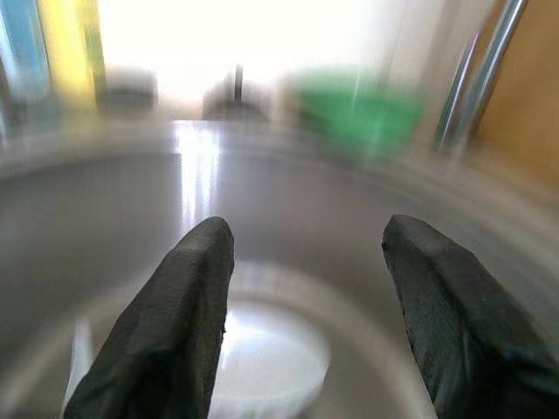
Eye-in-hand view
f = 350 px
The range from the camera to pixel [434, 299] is 7 centimetres.
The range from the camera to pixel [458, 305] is 6 centimetres.
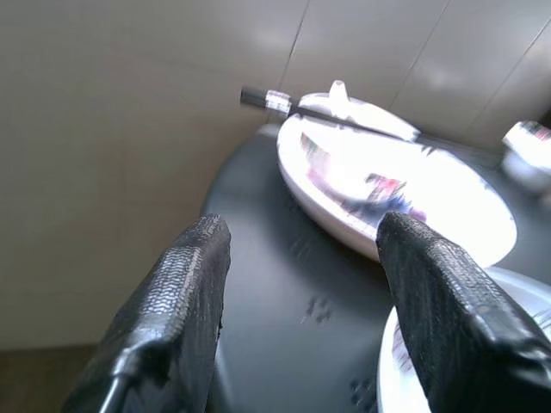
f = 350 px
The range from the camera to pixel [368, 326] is 22 centimetres.
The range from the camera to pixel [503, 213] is 31 centimetres.
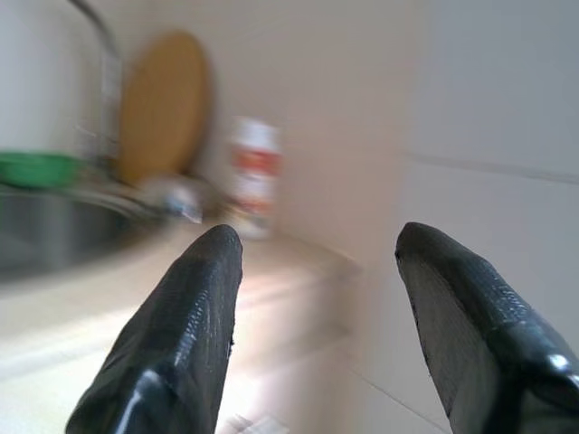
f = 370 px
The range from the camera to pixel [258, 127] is 44 centimetres.
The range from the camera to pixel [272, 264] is 36 centimetres.
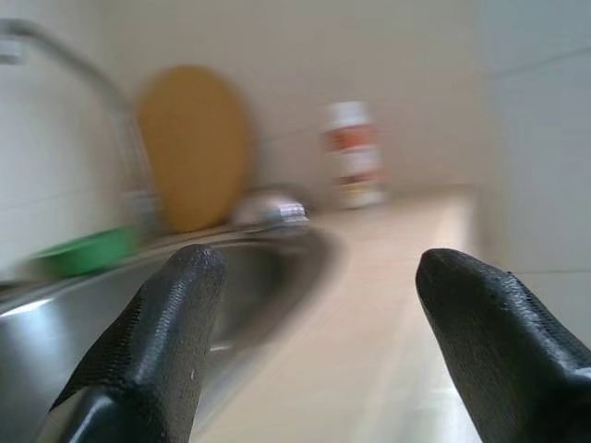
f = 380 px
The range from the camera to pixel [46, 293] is 49 centimetres.
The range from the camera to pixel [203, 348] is 9 centimetres.
